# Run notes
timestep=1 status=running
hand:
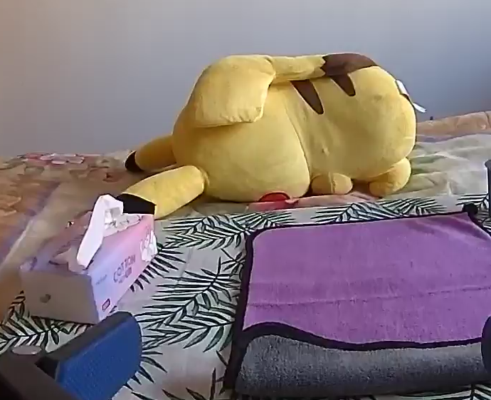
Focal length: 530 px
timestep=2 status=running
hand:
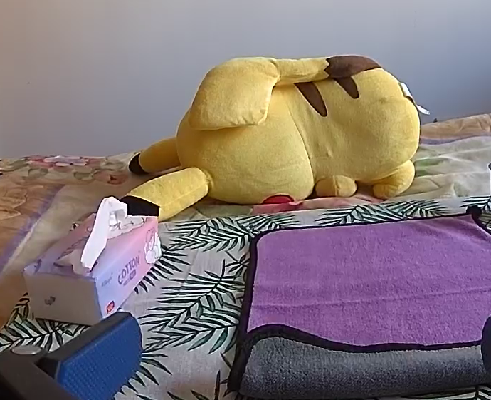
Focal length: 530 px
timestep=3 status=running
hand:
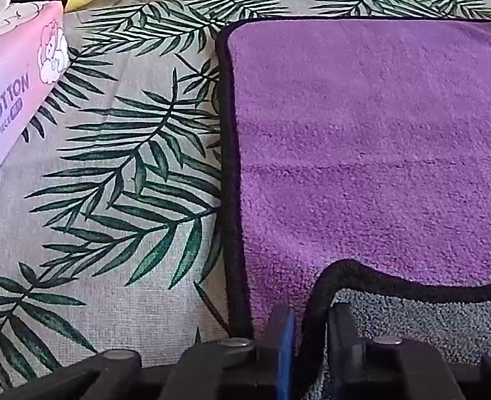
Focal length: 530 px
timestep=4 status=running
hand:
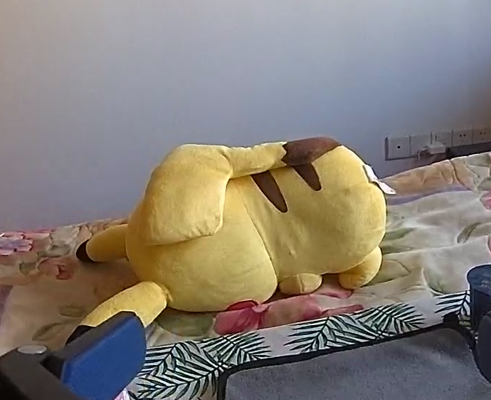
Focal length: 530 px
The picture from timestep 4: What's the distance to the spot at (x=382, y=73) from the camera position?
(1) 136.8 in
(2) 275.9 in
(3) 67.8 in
(3)
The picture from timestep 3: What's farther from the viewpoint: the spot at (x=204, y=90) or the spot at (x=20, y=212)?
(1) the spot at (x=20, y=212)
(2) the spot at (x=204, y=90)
(2)
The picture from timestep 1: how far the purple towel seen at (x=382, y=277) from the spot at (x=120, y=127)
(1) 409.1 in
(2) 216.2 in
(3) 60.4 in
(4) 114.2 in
(3)
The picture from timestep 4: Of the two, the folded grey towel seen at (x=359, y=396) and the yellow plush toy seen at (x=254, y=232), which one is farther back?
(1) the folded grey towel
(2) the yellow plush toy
(2)
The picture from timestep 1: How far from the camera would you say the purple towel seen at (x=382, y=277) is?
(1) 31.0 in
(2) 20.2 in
(2)
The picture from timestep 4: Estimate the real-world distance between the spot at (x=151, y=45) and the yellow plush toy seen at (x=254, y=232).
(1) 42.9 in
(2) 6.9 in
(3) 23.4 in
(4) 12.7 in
(1)
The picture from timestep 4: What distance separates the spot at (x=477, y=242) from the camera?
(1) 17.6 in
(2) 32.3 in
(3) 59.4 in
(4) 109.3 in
(2)
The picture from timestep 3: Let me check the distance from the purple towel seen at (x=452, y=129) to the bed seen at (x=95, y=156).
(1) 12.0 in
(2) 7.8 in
(2)
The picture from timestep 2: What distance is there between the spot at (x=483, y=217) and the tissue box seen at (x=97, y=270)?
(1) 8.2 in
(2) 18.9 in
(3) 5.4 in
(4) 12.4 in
(2)
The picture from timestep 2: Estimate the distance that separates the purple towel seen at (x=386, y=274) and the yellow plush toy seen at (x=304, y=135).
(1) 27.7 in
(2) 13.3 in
(2)
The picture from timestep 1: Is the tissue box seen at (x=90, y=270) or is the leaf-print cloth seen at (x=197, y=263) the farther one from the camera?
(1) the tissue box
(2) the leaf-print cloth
(2)
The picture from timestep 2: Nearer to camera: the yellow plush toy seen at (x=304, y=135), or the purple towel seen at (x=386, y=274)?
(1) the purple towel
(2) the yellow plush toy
(1)
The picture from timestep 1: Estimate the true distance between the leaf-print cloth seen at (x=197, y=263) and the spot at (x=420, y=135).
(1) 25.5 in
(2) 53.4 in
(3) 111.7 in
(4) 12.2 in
(1)
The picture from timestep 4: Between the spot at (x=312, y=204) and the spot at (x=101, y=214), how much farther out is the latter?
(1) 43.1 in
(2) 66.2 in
(1)
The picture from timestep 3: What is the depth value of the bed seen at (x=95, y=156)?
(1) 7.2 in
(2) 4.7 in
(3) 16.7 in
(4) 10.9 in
(4)
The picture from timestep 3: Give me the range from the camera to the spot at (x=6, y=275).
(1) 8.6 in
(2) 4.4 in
(1)
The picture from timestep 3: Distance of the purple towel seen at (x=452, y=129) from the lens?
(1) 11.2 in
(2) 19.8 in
(1)
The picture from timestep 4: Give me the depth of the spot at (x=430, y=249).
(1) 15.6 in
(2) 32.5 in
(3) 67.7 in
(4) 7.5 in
(2)
